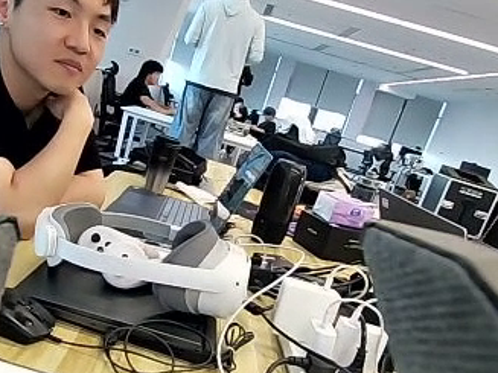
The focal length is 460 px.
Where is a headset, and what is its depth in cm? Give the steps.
Position in the image: (198, 276)
Endpoints: (34, 241), (248, 275)
Apparent size = sqrt((248 - 34)^2 + (275 - 241)^2) = 217 px
Real size ≈ 29.0 cm
Distance from the camera = focal length * real size / apparent size = 460 * 29.0 / 217 = 61.5 cm
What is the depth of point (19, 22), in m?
0.72
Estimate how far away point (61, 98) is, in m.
0.83
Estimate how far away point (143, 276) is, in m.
0.59
